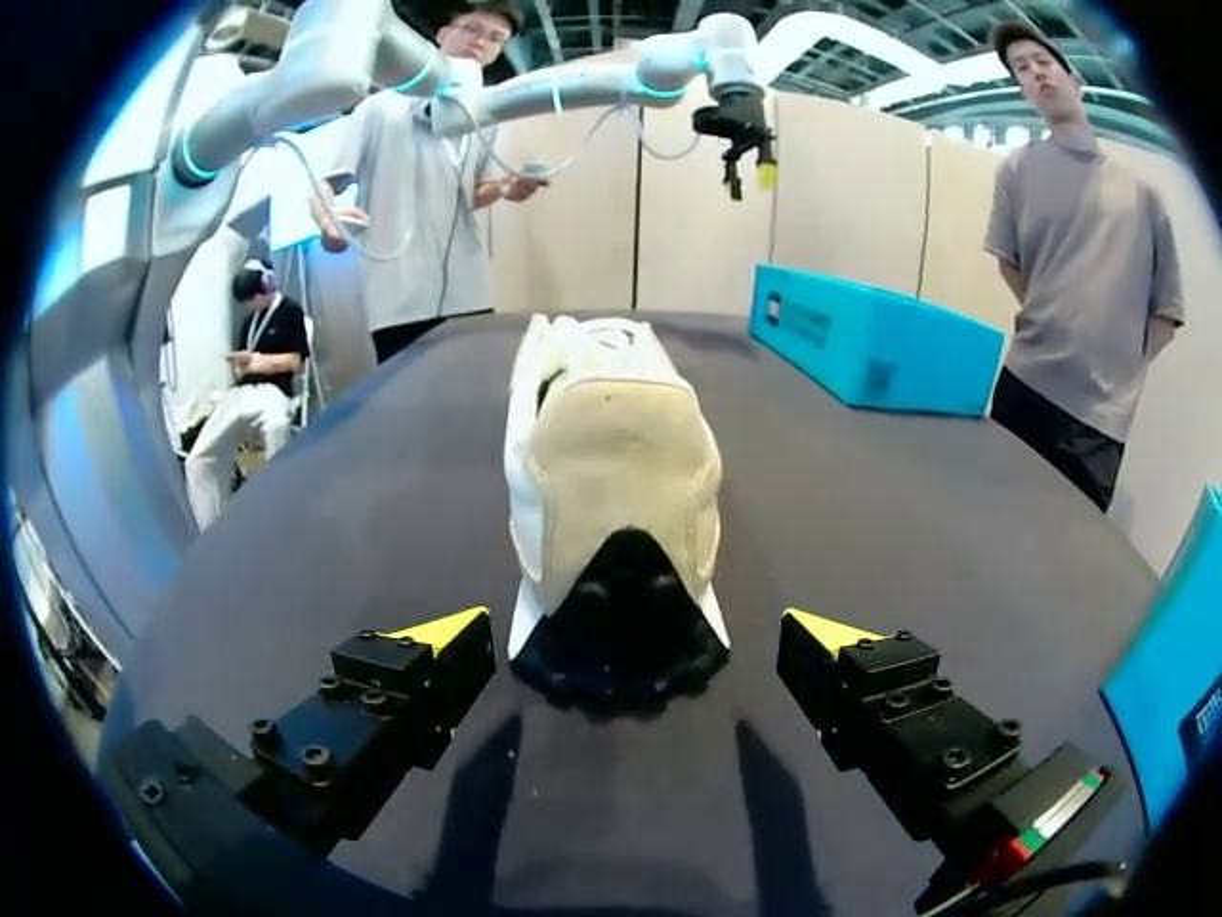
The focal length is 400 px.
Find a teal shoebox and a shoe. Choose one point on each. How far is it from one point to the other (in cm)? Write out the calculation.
Teal shoebox: pixel (888, 352), depth ≈ 39.4 cm
Shoe: pixel (613, 453), depth ≈ 10.3 cm
Difference in the image plane ≈ 33.1 cm
Depth difference = 39.4 − 10.3 = 29.1 cm
Total distance = √(difference in the image plane² + depth difference²) = √(33.1² + 29.1²) = 44.1 cm
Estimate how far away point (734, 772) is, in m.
0.12
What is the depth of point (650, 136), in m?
1.23
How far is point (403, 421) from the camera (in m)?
0.35
